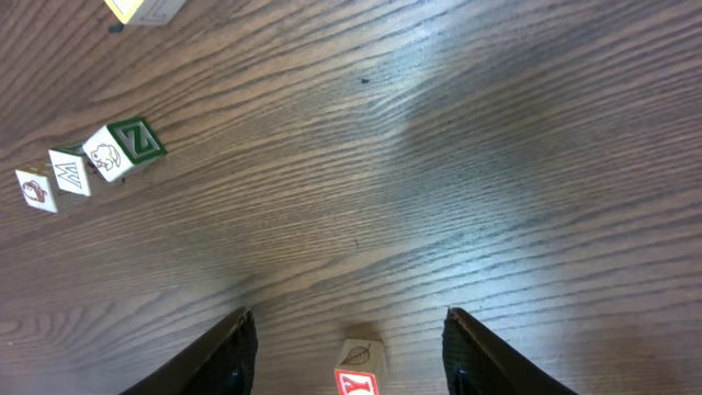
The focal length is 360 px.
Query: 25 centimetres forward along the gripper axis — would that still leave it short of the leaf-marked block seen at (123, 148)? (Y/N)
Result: N
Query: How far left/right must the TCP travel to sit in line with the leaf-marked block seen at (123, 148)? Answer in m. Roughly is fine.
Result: left 0.14 metres
